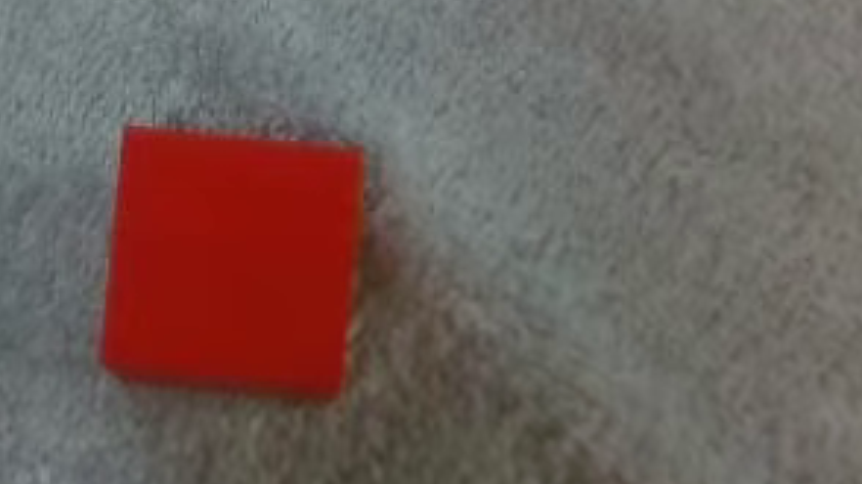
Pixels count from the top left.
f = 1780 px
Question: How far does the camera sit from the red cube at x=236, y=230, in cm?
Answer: Around 28.6 cm.

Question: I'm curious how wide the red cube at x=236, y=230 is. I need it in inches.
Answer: It measures about 1.5 in.

